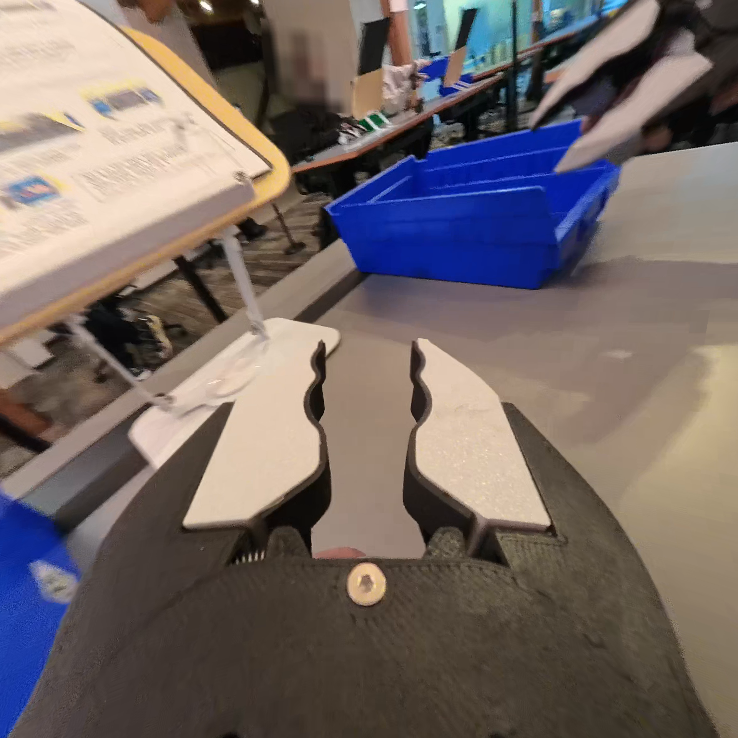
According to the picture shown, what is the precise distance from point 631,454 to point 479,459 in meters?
0.17

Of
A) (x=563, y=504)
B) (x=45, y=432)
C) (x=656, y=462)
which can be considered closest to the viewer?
(x=563, y=504)

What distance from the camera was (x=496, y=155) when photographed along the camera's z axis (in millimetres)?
432

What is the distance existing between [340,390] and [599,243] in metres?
0.33

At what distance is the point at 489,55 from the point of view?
4269mm

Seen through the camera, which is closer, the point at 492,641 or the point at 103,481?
the point at 492,641

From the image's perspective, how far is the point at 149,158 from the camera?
0.26 meters

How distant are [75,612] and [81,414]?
8.703ft

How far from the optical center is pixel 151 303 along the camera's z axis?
11.099 feet

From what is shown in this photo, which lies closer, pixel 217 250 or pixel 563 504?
pixel 563 504

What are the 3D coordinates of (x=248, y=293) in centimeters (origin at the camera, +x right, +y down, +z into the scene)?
(-13.6, -8.6, 35.1)

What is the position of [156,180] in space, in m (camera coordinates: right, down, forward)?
(-0.174, -0.155, 0.254)

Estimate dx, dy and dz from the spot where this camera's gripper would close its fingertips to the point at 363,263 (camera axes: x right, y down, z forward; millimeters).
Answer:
(-8, -146, 316)

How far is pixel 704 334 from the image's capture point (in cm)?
22.2

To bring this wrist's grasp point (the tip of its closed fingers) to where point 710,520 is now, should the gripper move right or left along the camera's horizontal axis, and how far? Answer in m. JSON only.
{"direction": "right", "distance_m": 0.163}

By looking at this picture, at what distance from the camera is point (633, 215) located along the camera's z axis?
1.201 feet

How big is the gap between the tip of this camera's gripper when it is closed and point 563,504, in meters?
0.10

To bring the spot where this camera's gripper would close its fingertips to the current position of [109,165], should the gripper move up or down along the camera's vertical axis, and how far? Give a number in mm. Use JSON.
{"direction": "up", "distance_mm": 151}

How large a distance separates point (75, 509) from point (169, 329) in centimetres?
276.7

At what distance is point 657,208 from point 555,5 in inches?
290.12

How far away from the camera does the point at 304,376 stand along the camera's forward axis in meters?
0.10

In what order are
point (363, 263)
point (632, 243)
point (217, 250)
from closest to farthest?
point (632, 243) < point (363, 263) < point (217, 250)

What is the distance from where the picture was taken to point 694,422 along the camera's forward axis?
0.596 feet

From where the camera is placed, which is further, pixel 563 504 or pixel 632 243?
pixel 632 243

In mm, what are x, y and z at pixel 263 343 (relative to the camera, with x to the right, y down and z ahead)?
(-136, -33, 397)

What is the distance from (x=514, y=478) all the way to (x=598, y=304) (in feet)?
0.92

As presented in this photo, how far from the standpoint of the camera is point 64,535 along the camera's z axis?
0.882ft
